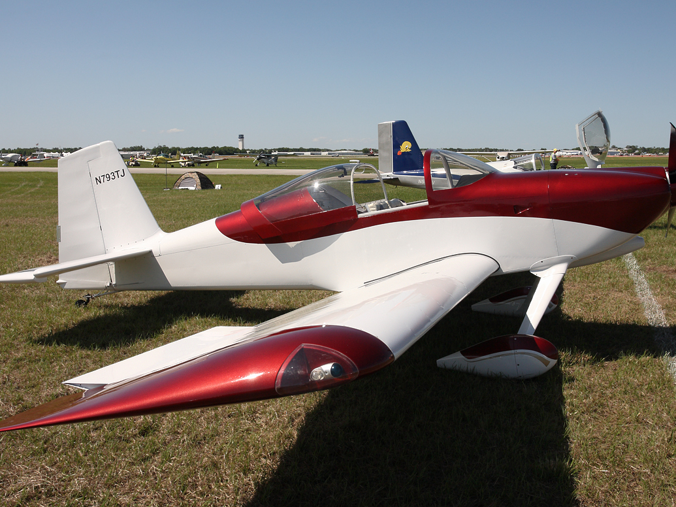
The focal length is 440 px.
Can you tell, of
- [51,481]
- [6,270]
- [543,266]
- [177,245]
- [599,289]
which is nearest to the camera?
[51,481]

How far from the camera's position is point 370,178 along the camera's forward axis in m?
4.73

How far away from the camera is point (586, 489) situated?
8.73 ft

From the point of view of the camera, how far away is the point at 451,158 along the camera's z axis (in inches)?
186

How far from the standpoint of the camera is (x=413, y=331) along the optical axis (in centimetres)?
262

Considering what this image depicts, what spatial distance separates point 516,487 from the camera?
2.69 metres

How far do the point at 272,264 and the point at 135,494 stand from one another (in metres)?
2.49

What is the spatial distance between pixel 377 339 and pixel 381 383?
5.65 ft

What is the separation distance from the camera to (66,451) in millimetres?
3157

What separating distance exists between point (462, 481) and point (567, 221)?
2.66 metres

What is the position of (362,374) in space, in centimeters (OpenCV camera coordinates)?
(12, 57, 208)

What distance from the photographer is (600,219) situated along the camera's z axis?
4.14 m

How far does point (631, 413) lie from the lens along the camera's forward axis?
3370mm

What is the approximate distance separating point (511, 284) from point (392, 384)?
4.05m

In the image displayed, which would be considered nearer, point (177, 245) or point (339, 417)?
point (339, 417)

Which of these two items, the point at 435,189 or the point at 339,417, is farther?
the point at 435,189

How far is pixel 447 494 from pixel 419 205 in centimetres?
265

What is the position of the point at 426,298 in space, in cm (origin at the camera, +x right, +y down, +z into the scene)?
(65, 33, 323)

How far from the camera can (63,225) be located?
533cm

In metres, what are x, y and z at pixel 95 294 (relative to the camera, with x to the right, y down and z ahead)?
(-3.41, 0.58, 6.27)

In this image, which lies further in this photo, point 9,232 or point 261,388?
point 9,232

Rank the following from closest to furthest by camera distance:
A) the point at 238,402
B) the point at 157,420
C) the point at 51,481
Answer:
the point at 238,402, the point at 51,481, the point at 157,420

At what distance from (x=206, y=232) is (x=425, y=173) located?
8.12 ft
